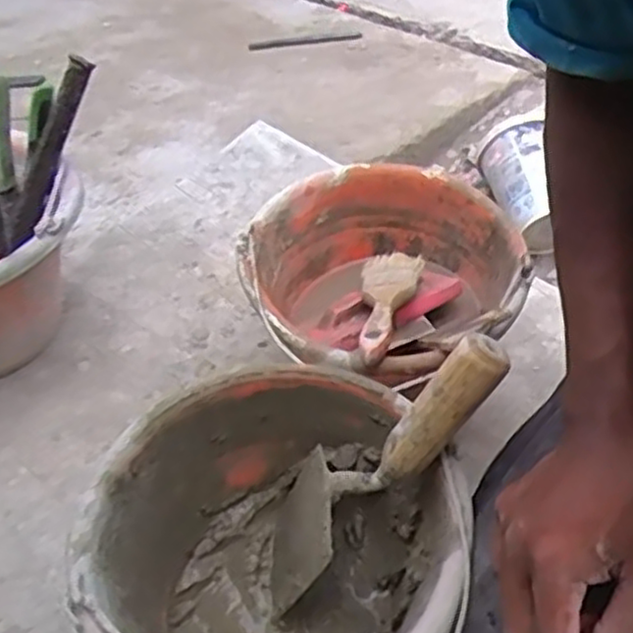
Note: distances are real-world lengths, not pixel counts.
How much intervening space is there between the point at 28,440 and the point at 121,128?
21.78 inches

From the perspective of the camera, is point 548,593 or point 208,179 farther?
point 208,179

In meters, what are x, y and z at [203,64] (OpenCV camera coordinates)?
(-0.181, -0.411, 1.211)

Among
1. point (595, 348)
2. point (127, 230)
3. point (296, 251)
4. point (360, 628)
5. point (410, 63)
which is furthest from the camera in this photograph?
point (410, 63)

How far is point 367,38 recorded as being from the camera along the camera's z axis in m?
1.297

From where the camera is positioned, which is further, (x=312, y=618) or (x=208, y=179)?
(x=208, y=179)

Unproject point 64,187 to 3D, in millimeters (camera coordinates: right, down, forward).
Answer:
(-222, -115, 676)

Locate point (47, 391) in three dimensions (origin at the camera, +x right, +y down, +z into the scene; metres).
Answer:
(-0.254, 0.070, 0.730)

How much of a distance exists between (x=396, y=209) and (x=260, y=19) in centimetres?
82.7

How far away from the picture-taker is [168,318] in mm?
785

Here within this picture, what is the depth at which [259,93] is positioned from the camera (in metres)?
1.127

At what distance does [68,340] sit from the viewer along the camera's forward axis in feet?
2.506

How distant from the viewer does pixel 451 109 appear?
1.068 metres

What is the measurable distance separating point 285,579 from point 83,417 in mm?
266

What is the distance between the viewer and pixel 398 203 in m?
0.719

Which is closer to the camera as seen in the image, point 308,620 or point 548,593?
point 548,593

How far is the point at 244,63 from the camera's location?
1.226m

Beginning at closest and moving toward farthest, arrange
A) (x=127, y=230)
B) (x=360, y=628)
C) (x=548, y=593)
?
(x=548, y=593) → (x=360, y=628) → (x=127, y=230)

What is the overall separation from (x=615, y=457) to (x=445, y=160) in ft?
2.512

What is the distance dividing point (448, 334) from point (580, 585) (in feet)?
0.808

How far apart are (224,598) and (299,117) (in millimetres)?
685

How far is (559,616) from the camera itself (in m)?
0.343

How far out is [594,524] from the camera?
1.144 feet
